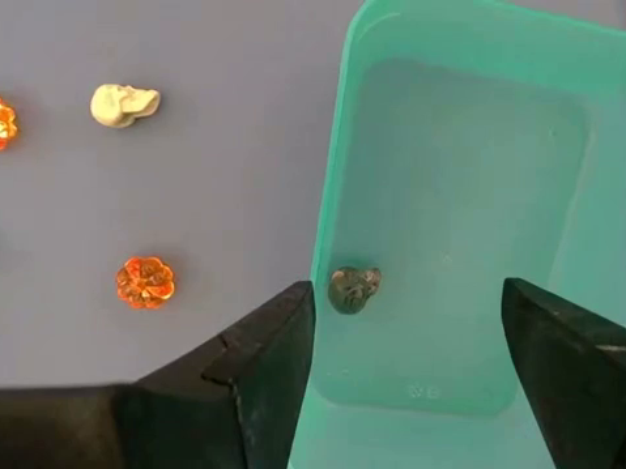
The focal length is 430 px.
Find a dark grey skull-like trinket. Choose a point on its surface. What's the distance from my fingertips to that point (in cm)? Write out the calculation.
Where the fingertips would meet: at (407, 306), depth ≈ 10.9 cm
Dark grey skull-like trinket: at (352, 288), depth ≈ 19.4 cm
Forward = object depth − fingertip depth = 19.4 − 10.9 = 8.5 cm
Right of the fingertips ≈ -1.7 cm
Down from the fingertips ≈ 0.6 cm
Straight-line distance = √(forward² + right² + down²) = √(8.5² + (-1.7)² + 0.6²) = 8.7 cm
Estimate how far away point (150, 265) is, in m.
0.19
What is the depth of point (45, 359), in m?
0.19
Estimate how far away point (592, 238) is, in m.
0.20
